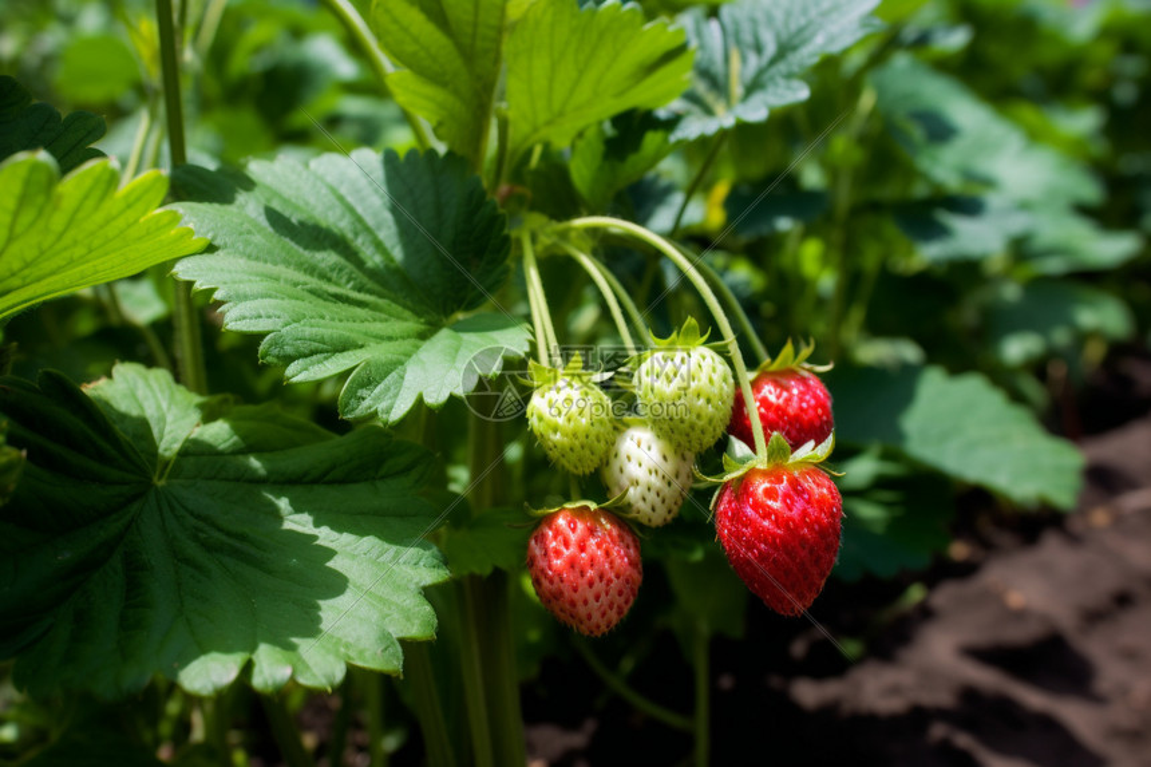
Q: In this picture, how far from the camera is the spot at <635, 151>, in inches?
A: Approximately 12.5 in
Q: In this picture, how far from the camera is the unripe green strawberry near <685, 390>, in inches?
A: Approximately 10.4 in
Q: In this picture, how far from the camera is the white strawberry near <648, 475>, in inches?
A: Approximately 10.7 in
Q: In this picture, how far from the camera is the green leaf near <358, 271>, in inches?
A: Approximately 11.4 in
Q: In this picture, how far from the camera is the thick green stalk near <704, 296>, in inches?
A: Approximately 10.8 in
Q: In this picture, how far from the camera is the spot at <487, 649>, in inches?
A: Approximately 12.2 in
